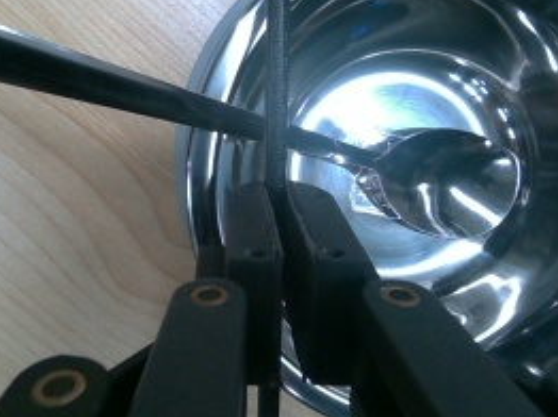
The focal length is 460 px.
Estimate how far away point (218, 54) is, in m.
0.100
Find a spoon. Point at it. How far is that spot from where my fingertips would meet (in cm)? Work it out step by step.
Where the fingertips would meet: pixel (270, 222), depth ≈ 11.2 cm
Spoon: pixel (435, 175), depth ≈ 14.6 cm
Ahead = object depth − fingertip depth = 14.6 − 11.2 = 3.4 cm
Right of the fingertips ≈ 5.5 cm
Down from the fingertips ≈ -1.3 cm
Total distance = √(ahead² + right² + down²) = √(3.4² + 5.5² + (-1.3)²) = 6.6 cm
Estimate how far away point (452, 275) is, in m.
0.154
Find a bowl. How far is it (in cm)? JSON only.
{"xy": [505, 41], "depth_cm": 12.3}
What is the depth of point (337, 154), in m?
0.144
